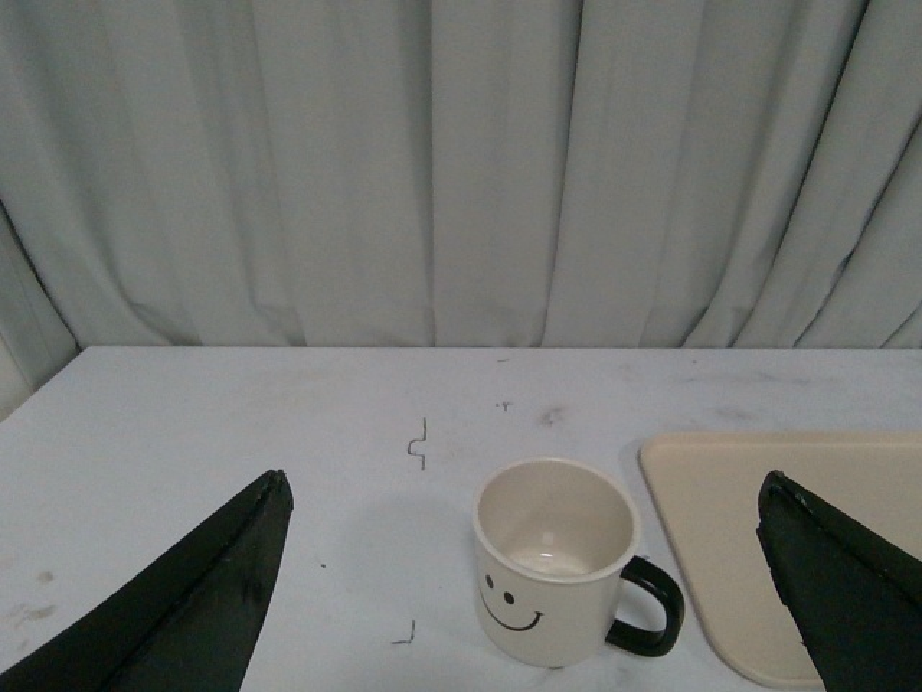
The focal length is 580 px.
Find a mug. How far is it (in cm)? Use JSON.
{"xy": [553, 586], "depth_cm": 28.8}
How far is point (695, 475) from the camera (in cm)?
47.7
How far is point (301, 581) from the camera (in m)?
0.385
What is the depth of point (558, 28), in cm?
44.7
